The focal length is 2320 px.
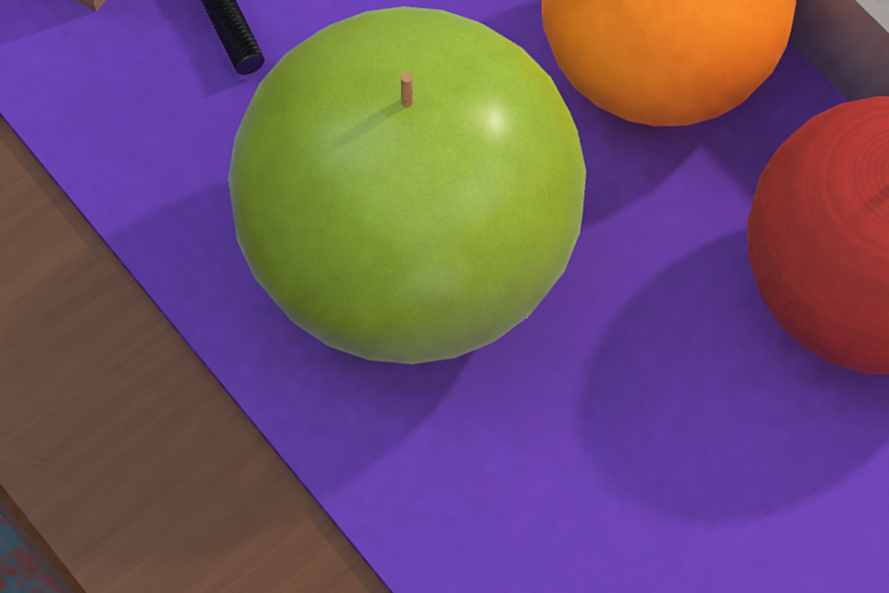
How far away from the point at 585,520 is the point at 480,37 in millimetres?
111

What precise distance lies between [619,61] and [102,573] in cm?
16.4

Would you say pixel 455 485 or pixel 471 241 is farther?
pixel 455 485

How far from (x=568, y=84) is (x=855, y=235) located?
104mm

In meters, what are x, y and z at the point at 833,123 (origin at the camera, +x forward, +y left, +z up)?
(0.509, -0.085, 0.038)

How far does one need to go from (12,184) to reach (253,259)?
8.7 cm

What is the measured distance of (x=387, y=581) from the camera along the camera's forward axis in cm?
51.5

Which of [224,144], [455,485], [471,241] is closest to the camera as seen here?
[471,241]

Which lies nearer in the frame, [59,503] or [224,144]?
[59,503]

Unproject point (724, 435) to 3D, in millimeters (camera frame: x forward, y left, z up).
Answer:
(531, -64, -32)

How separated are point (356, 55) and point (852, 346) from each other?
125 millimetres

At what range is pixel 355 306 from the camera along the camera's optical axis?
0.49 meters

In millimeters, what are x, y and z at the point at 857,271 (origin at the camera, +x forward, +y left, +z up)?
(494, -88, 5)

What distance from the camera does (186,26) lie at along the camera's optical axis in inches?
22.73

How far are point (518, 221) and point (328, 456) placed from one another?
0.257 ft

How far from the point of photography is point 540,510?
523 mm

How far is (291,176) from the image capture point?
1.596ft

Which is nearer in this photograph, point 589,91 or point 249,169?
point 249,169

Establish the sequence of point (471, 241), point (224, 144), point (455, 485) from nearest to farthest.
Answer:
point (471, 241) → point (455, 485) → point (224, 144)

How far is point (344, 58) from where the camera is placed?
49.2 centimetres

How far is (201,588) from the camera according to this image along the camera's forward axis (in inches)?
20.35

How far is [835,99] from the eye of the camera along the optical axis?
0.57 meters

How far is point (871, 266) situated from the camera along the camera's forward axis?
0.49m
